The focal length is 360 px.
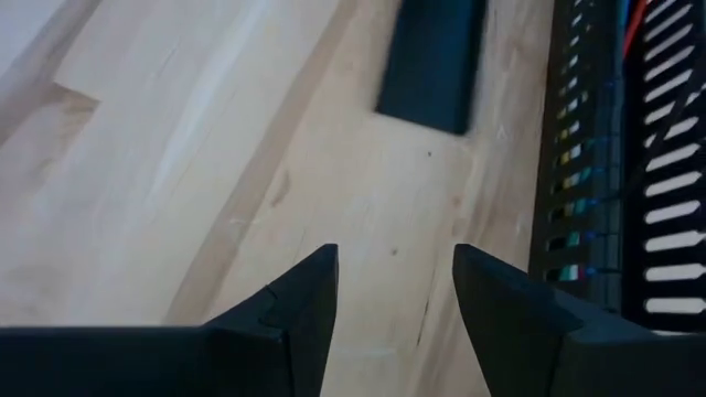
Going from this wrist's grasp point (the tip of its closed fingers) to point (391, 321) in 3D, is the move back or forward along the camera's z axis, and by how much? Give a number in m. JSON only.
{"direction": "forward", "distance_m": 0.046}

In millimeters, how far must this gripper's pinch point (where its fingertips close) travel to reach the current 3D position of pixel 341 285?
53

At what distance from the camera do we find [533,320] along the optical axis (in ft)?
0.204

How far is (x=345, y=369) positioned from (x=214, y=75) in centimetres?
14.8

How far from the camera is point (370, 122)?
0.179 m

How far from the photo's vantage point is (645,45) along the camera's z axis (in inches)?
8.07

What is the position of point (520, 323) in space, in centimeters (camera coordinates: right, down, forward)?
(3.0, 2.2, 6.4)

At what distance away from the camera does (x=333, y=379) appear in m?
0.146

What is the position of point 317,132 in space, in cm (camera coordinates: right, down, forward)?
(-1.9, -3.3, 17.2)

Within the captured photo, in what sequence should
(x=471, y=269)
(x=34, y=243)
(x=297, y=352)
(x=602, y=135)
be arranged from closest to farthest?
(x=297, y=352)
(x=471, y=269)
(x=34, y=243)
(x=602, y=135)

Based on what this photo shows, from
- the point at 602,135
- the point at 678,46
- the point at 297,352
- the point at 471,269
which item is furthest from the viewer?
the point at 678,46

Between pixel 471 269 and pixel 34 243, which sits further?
pixel 34 243

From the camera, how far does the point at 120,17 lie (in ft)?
0.563

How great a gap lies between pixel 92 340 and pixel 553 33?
0.857 ft

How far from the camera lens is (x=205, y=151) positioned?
160mm

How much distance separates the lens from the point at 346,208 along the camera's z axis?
0.542 feet

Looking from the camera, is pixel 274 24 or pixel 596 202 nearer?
pixel 596 202

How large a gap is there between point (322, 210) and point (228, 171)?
0.148 feet

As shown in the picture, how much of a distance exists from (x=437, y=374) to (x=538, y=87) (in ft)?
0.541

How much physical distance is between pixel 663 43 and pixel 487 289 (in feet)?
0.692

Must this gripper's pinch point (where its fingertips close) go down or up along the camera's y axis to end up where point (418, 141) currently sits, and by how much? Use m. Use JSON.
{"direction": "up", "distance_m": 0.049}

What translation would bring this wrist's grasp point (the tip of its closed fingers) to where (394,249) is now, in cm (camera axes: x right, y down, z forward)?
(0.8, 0.3, 5.5)

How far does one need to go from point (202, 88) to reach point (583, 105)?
7.36 inches

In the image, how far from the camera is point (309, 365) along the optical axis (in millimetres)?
74

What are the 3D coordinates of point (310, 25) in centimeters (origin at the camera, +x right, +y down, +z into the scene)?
(-2.4, -9.4, 18.9)

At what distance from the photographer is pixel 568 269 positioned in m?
0.152

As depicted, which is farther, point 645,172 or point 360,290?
point 645,172
